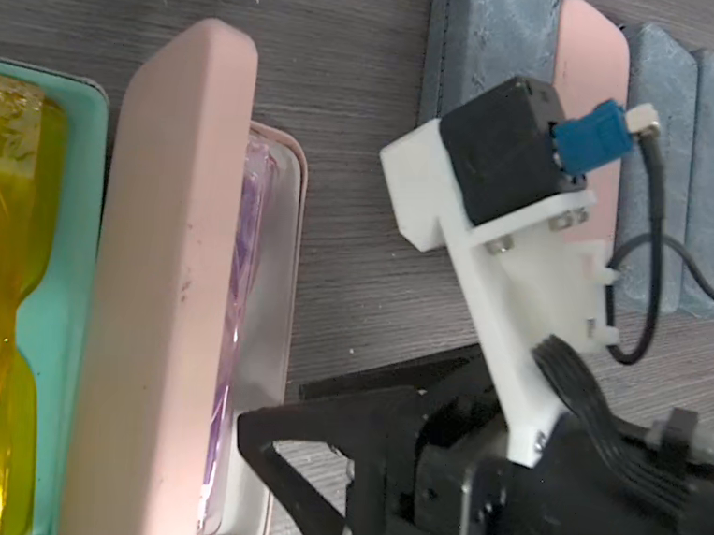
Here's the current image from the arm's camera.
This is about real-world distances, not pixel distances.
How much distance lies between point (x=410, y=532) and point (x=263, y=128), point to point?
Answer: 16.2 centimetres.
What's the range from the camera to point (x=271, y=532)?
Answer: 26.0 centimetres.
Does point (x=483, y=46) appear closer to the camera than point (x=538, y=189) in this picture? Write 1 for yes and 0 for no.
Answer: 0
